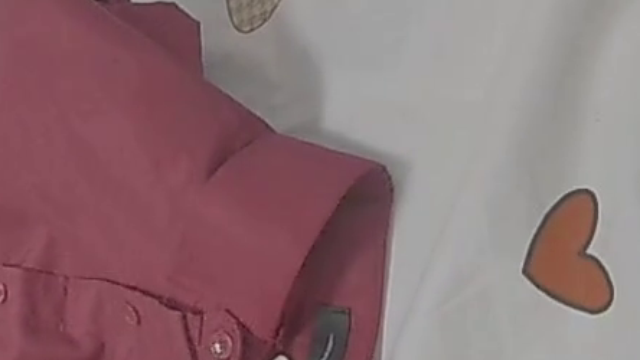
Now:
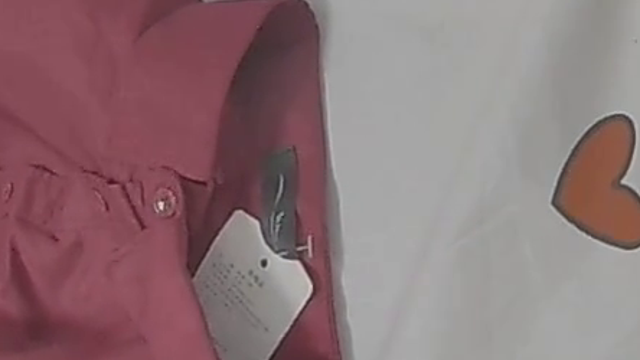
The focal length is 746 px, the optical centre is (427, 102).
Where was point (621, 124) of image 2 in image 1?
[585, 197]
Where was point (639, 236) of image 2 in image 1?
[603, 301]
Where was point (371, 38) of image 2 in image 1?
[355, 118]
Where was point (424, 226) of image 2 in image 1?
[406, 295]
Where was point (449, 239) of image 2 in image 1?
[428, 307]
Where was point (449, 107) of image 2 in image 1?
[426, 184]
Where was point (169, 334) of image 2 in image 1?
out of view
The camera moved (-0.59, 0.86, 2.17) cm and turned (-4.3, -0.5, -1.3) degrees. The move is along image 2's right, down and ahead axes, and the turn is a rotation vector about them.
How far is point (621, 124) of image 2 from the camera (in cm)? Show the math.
Match in image 1: (585, 197)
Lens distortion: small
Corrected for the turn = (585, 197) rotated by (4.3, 0.5, 1.3) degrees = (589, 144)
Parallax in x = 589 − 621 = -32 px
Pixels from centre = 589 − 427 = 162 px
Depth = (focal length × move right − pixels from centre × move ahead) / parallax = (746 × (-0.59) − 162 × 2.17) / (-32) = (-440.14 − 351.54) / (-32) = -791.68 / (-32) = 24.7 cm
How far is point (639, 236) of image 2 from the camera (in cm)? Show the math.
Match in image 1: (603, 301)
Lens distortion: small
Corrected for the turn = (603, 301) rotated by (4.3, 0.5, 1.3) degrees = (603, 246)
Parallax in x = 603 − 639 = -36 px
Pixels from centre = 603 − 427 = 176 px
Depth = (focal length × move right − pixels from centre × move ahead) / parallax = (746 × (-0.59) − 176 × 2.17) / (-36) = (-440.14 − 381.92) / (-36) = -822.06 / (-36) = 22.8 cm
